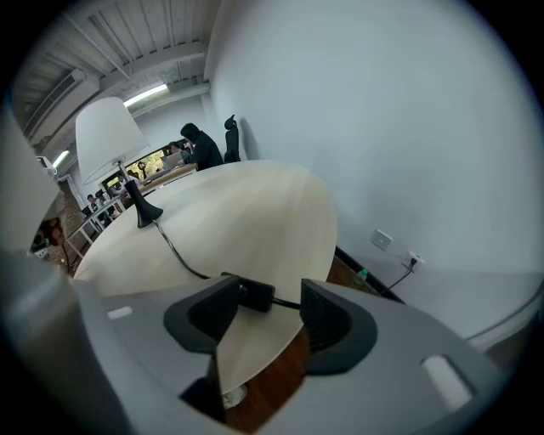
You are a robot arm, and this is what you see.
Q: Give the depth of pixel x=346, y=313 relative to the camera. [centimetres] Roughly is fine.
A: About 5 cm.
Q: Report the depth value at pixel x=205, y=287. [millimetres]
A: About 69 mm.
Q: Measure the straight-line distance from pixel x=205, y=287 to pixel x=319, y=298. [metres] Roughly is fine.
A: About 0.07 m.
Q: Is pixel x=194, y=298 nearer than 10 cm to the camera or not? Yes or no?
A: Yes.
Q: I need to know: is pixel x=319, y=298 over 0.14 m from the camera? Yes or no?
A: No.
